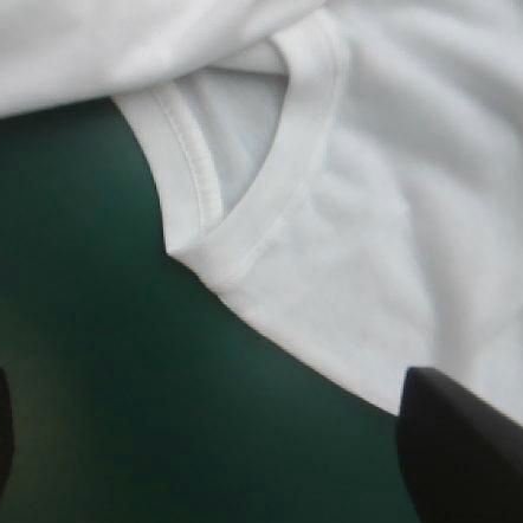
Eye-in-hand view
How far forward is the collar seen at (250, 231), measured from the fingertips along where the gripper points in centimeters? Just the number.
12.6
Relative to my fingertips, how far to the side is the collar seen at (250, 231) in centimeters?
1.9 to the right
